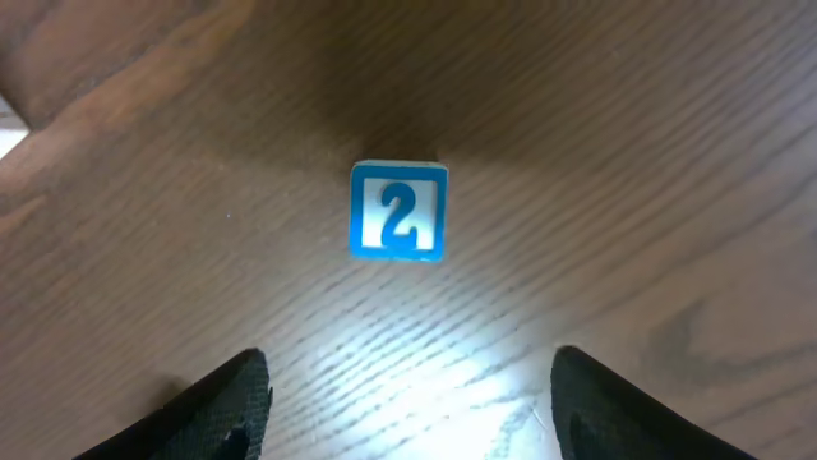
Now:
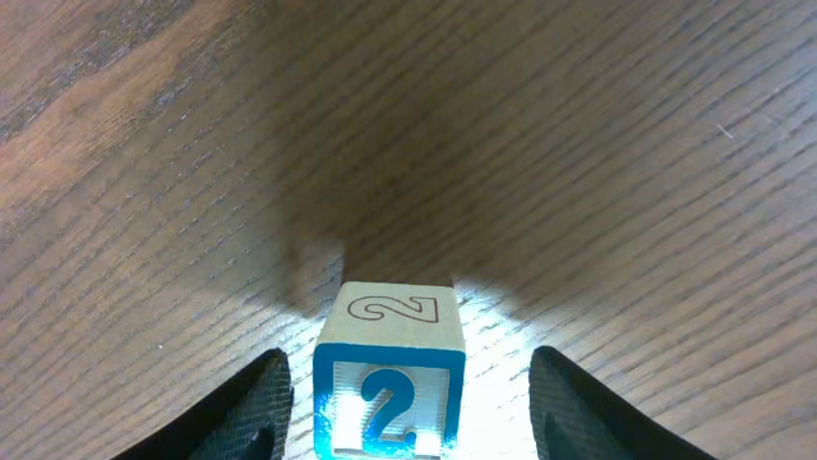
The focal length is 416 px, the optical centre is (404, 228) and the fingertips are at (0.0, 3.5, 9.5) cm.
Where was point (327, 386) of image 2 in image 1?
[360, 197]
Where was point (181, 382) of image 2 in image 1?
[241, 245]
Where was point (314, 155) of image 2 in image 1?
[344, 71]
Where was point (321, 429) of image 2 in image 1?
[355, 231]
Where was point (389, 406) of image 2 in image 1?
[399, 211]
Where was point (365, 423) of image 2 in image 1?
[383, 225]
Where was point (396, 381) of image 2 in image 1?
[403, 191]
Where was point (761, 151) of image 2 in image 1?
[637, 64]
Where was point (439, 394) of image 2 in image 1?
[431, 200]
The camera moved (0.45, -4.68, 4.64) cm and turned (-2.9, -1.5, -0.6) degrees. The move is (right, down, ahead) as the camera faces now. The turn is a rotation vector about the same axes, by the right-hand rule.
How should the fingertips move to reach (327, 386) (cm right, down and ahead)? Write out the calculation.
In image 1: (360, 197)
Lens distortion: small
Without the rotation = (360, 197) rotated by (2.9, 1.5, 0.6) degrees = (371, 175)
Parallax in y = 175 - 386 = -211 px
Pixels from centre = 175 - 228 = -53 px
Depth = (focal length * move down - pixels from centre * move ahead) / parallax = (416 * (-4.68) - (-53) * 4.64) / (-211) = (-1946.88 - (-245.92)) / (-211) = -1700.96 / (-211) = 8.1 cm
Right of the camera = (x - centre x) * depth / focal length = (327 - 404) * 8.1 / 416 = -1.5 cm
Down from the camera = (y - centre y) * depth / focal length = (386 - 228) * 8.1 / 416 = 3.1 cm
From the fingertips = (right, down, depth) - fingertips = (-1.5, 3.1, 8.1) - (0.0, 3.5, 9.5) = (-1.5, -0.4, -1.4) cm
Between the fingers? yes
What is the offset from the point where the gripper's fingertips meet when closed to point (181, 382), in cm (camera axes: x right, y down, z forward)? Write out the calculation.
In image 1: (241, 245)
Lens distortion: small
Without the rotation = (241, 245) rotated by (2.9, 1.5, 0.6) degrees = (253, 222)
Parallax in y = 222 - 382 = -160 px
Pixels from centre = 222 - 228 = -6 px
Depth = (focal length * move down - pixels from centre * move ahead) / parallax = (416 * (-4.68) - (-6) * 4.64) / (-160) = (-1946.88 - (-27.84)) / (-160) = -1919.04 / (-160) = 12.0 cm
Right of the camera = (x - centre x) * depth / focal length = (181 - 404) * 12.0 / 416 = -6.4 cm
Down from the camera = (y - centre y) * depth / focal length = (382 - 228) * 12.0 / 416 = 4.4 cm
From the fingertips = (right, down, depth) - fingertips = (-6.4, 4.4, 12.0) - (0.0, 3.5, 9.5) = (-6.4, 0.9, 2.5) cm
Between the fingers? no
